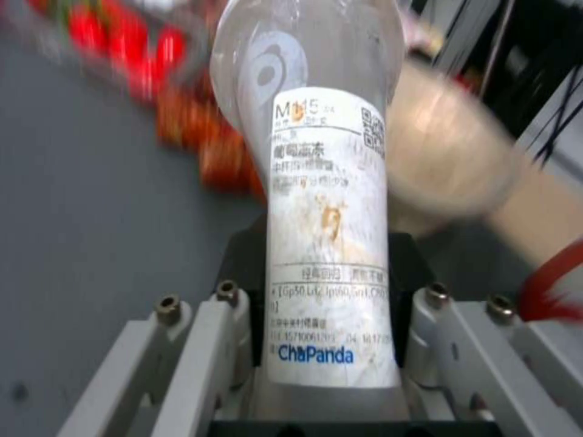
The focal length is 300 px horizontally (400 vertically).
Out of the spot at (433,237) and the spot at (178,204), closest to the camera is the spot at (178,204).
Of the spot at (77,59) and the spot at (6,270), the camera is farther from the spot at (77,59).
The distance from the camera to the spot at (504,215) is 34 cm.
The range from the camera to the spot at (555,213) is 39 cm.
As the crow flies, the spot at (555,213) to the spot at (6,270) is 55 cm.
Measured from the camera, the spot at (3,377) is 13 cm away.
